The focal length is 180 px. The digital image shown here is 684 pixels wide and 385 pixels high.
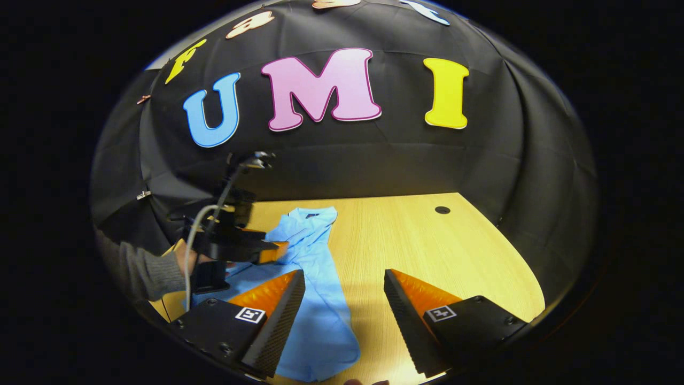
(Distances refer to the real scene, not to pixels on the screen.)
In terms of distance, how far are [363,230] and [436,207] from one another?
25.0cm

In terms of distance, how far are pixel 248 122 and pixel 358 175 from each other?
0.458 meters

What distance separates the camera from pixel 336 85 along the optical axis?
418 mm

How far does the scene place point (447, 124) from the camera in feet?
1.448

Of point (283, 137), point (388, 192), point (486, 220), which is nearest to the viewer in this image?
point (486, 220)

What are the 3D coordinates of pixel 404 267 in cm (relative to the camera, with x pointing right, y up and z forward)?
(11.9, -15.2, 29.0)

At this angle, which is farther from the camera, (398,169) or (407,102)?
(398,169)

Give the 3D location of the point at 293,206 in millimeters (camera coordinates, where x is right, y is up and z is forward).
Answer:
(-188, -38, 635)

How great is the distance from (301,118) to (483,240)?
644 mm

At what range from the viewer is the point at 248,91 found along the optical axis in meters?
0.420

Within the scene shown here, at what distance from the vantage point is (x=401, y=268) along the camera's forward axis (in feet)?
0.946

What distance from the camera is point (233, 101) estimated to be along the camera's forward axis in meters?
0.434

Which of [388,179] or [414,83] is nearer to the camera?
[414,83]

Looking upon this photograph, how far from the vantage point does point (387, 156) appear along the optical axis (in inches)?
21.41

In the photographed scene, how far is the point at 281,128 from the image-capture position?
0.506 m

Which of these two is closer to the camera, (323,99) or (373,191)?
(323,99)

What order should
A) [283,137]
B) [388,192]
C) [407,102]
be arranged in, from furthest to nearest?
[388,192] → [283,137] → [407,102]

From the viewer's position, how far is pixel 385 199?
1.931 feet

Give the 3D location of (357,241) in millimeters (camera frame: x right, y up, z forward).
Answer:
(36, -119, 389)

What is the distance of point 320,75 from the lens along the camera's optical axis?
40.0 centimetres

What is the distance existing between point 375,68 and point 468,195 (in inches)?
25.67

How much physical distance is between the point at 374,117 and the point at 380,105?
49 millimetres

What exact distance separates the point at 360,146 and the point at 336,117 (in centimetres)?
13.2
